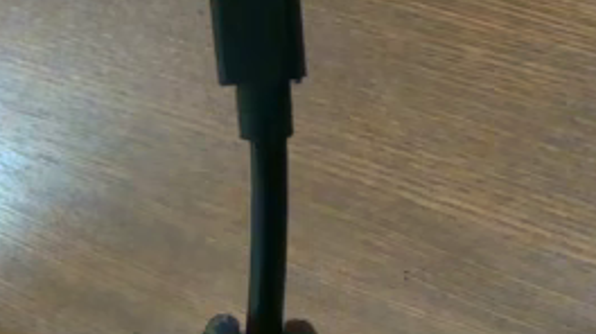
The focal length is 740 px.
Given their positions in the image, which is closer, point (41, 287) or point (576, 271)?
point (576, 271)

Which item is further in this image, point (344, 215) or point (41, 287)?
point (41, 287)

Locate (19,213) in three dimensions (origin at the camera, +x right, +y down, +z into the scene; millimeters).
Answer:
(-122, 20, 319)

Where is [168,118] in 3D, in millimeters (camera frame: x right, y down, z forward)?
(-53, -20, 296)

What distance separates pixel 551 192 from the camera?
25.9 centimetres

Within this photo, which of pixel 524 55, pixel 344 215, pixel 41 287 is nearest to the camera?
pixel 524 55

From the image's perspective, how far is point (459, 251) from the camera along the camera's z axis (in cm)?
27.0

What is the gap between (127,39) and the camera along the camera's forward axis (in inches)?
11.71

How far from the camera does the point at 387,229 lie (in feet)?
0.907

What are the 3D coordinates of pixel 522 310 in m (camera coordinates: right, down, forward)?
(0.078, 0.050, 0.266)

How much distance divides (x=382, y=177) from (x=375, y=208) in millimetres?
12

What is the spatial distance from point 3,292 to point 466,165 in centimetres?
20.6

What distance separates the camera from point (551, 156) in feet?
0.846

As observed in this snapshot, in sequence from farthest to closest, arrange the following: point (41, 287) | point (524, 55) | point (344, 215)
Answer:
1. point (41, 287)
2. point (344, 215)
3. point (524, 55)

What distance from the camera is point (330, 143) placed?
279 mm

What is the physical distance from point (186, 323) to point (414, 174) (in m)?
0.111

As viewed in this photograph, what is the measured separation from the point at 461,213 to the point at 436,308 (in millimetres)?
36

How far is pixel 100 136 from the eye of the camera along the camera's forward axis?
12.02 inches

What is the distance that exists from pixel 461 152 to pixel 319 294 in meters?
0.076

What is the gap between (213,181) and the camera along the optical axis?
0.293 metres

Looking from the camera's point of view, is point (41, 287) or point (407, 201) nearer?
point (407, 201)

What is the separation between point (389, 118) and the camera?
272 millimetres

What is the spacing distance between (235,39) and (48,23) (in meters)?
0.248
